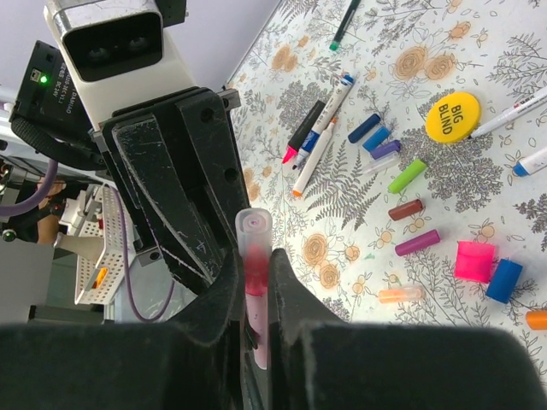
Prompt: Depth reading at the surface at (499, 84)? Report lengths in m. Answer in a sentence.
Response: The surface at (499, 84) is at a depth of 0.332 metres.

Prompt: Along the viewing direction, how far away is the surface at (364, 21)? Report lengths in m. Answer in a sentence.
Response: Judging by eye, the surface at (364, 21) is 0.497 metres from the camera.

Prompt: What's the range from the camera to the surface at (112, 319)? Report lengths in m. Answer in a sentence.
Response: From the viewpoint of this photo, the surface at (112, 319) is 0.905 metres away.

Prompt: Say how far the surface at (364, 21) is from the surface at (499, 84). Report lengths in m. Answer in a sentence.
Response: distance from the surface at (364, 21) to the surface at (499, 84) is roughly 0.229 metres

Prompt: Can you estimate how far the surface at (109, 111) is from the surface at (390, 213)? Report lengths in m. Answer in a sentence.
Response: Measured point to point, the surface at (390, 213) and the surface at (109, 111) are 0.276 metres apart.

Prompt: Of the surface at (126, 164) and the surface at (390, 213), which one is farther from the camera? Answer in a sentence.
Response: Between the surface at (390, 213) and the surface at (126, 164), the one lying at greater depth is the surface at (390, 213).

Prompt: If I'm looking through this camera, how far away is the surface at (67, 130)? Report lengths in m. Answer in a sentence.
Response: The z-distance from the camera to the surface at (67, 130) is 0.235 metres.

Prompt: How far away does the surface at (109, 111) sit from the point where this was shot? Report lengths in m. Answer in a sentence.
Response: Measured from the camera, the surface at (109, 111) is 0.187 metres away.

